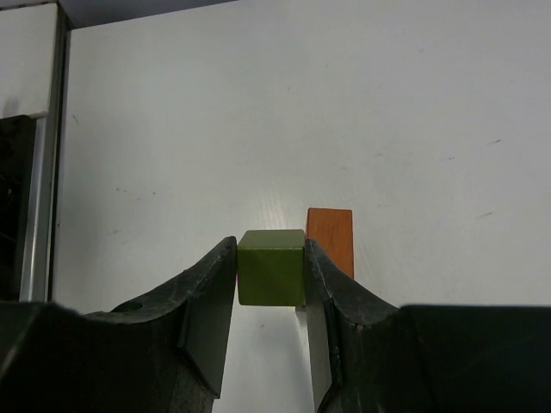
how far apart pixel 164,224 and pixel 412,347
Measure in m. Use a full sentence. The actual distance between pixel 164,224 and pixel 412,347 is close to 0.298 meters.
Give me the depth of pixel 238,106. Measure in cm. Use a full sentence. From where the picture was taken, pixel 238,106 is about 36.7 centimeters away.
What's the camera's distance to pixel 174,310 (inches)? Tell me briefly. The depth of pixel 174,310 is 2.8 inches.
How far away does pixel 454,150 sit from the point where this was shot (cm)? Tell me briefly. The camera is separated from pixel 454,150 by 33.5 centimeters.
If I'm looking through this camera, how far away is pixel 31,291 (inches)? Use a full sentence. From where the picture was taken, pixel 31,291 is about 10.8 inches away.
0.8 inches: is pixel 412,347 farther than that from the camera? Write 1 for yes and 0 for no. 1
